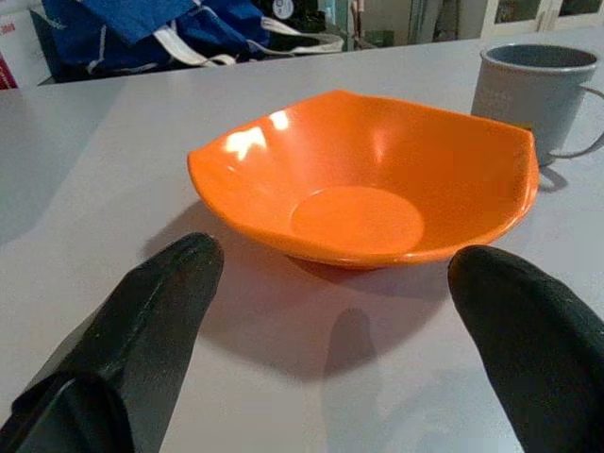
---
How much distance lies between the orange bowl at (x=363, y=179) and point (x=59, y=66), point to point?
The vector from the orange bowl at (x=363, y=179) to point (x=59, y=66) has a length of 0.701 meters.
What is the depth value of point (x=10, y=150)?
The scene depth at point (x=10, y=150) is 0.392 meters.
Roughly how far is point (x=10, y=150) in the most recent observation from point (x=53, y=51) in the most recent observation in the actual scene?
Straight-line distance, point (x=10, y=150) in the most recent observation to point (x=53, y=51) in the most recent observation: 0.421 meters.
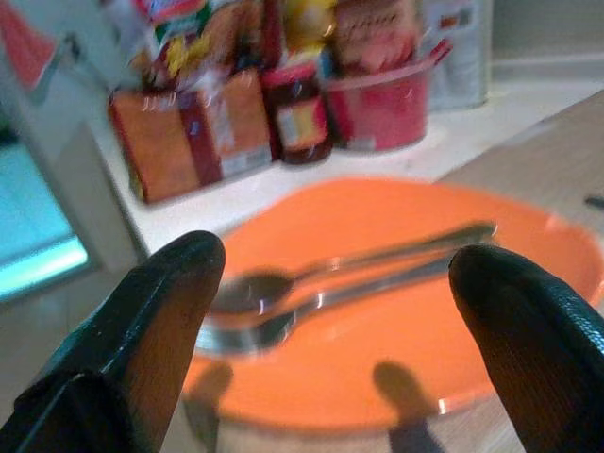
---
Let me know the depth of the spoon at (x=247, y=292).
The distance from the camera to the spoon at (x=247, y=292) is 0.230 meters.
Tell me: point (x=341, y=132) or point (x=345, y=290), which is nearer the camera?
Of point (x=341, y=132) and point (x=345, y=290), nearest the camera position is point (x=345, y=290).
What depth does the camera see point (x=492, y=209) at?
The scene depth at point (x=492, y=209) is 0.253 meters.
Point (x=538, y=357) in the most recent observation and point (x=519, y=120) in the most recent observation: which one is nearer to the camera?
Measured from the camera, the closer of point (x=538, y=357) in the most recent observation and point (x=519, y=120) in the most recent observation is point (x=538, y=357) in the most recent observation.
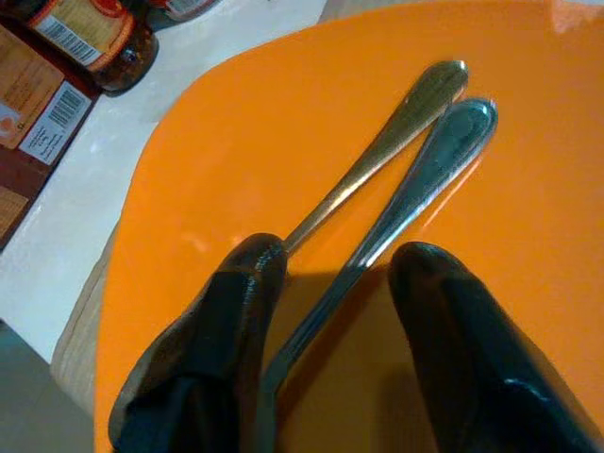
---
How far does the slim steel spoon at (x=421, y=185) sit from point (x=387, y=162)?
Between point (x=387, y=162) and the slim steel spoon at (x=421, y=185), the distance is 0.017 meters.
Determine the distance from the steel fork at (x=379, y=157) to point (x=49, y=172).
The segment joining the steel fork at (x=379, y=157) and point (x=49, y=172) has a length of 0.286 meters.
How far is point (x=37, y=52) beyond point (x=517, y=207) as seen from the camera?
The distance from the camera to point (x=37, y=52) minus the distance to point (x=517, y=207) comes out to 0.167 meters.
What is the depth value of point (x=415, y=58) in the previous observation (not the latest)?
Point (x=415, y=58) in the previous observation (not the latest) appears at a camera distance of 0.409 meters.
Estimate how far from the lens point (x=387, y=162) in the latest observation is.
As far as I can tell, point (x=387, y=162) in the latest observation is 0.140 meters from the camera.
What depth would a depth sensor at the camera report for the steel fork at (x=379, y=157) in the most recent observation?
From where the picture was taken, the steel fork at (x=379, y=157) in the most recent observation is about 0.141 meters away.
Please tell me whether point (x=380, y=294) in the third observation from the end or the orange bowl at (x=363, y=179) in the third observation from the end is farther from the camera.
In terms of distance to the camera, between point (x=380, y=294) in the third observation from the end and the orange bowl at (x=363, y=179) in the third observation from the end the larger belongs to the orange bowl at (x=363, y=179) in the third observation from the end.
